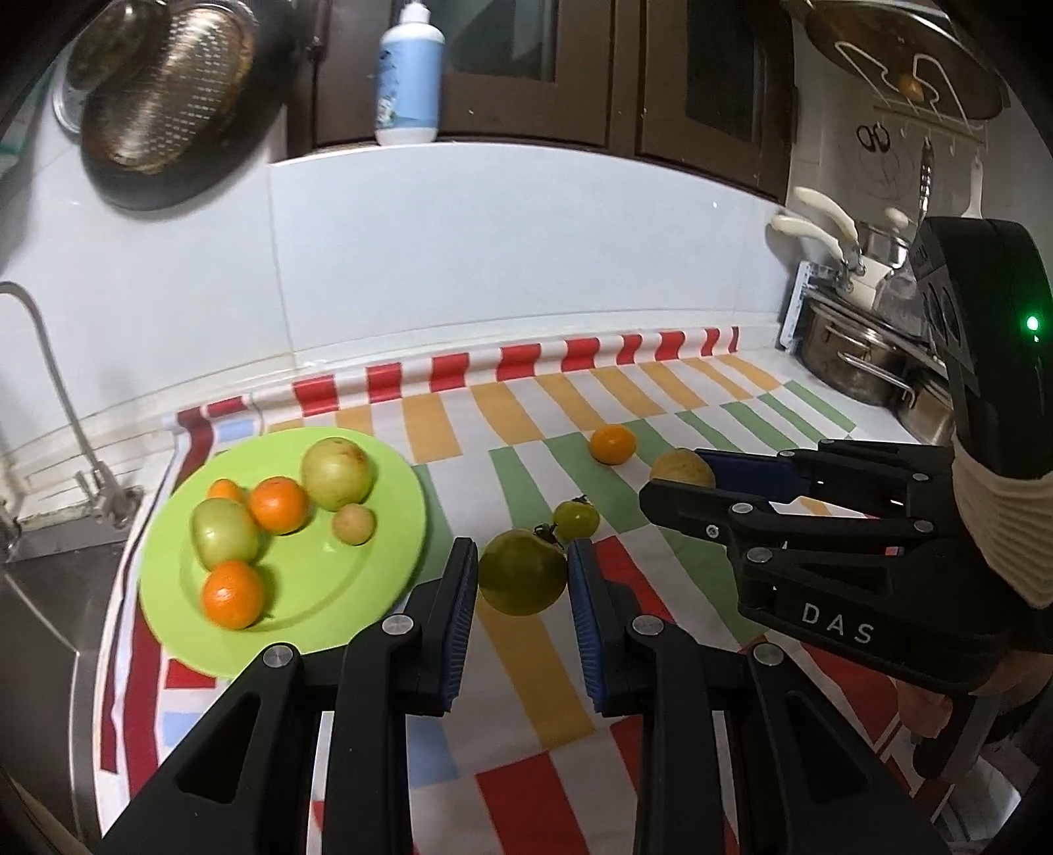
1. need distance the green fruit at (520,568) to the green tomato at (576,517)
Approximately 0.133 m.
2. what depth is the green plate at
Approximately 0.210 m.
3. Planning a pinch grasp: is the green fruit at (520,568) narrower than the 0.012 m finger gap? True or false?
False.
